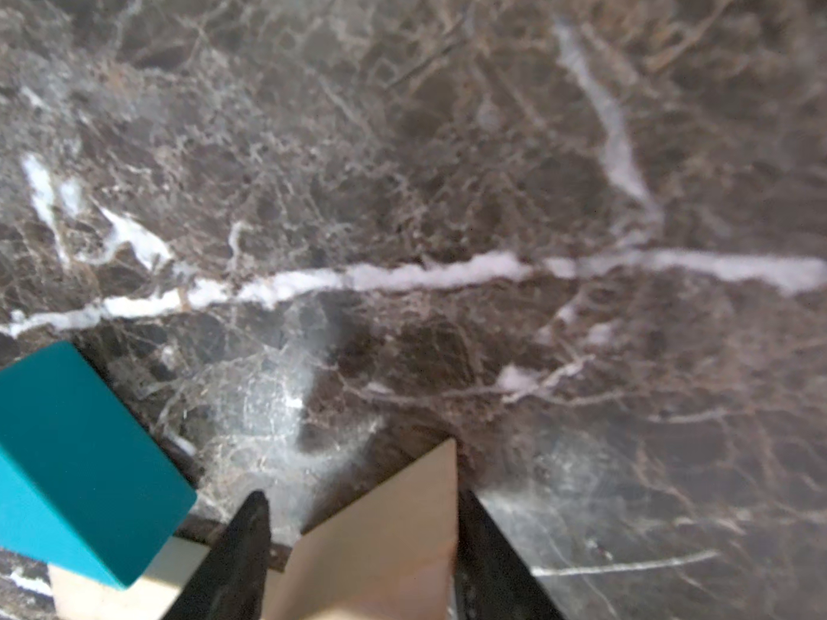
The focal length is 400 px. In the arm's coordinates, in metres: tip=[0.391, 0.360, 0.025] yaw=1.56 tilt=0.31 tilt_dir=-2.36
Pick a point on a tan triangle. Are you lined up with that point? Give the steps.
Tan triangle: pixel (383, 539)
Where the gripper would land: (359, 515)
Gap right in the picture ≈ 0.007 m
Gap up in the picture ≈ 0.001 m
Picture right, in the arm's axes = (cos(yaw), sin(yaw)) = (cos(1.56), sin(1.56)) = (0.011, 1.000)
Picture up, in the arm's axes = (-sin(yaw), cos(yaw)) = (-1.000, 0.011)
Move = gap right · picture right + gap up · picture up = 0.007 · (0.011, 1.000) + 0.001 · (-1.000, 0.011) = (-0.001, 0.007) m
Goal = tip + move = (0.391, 0.360) + (-0.001, 0.007) = (0.390, 0.367) m
Distance to move = √((-0.001)² + 0.007²) = 0.007 m
Lined up (within 0.02 m)? 0.007 < 0.02, so yes
